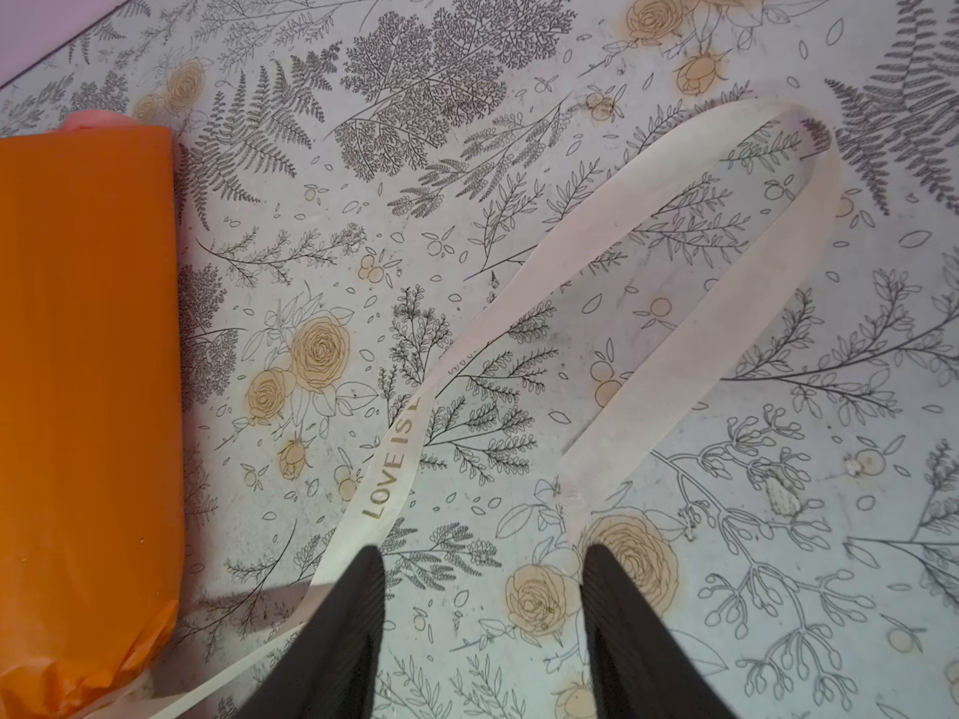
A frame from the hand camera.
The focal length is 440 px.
From the fingertips, the distance to the gathered orange paper at pixel (35, 219) comes to 0.281 m.
Relative to the gripper, the cream ribbon is on the right.
In the pointing direction, the distance still to close between the jaws and the cream ribbon is 0.096 m.
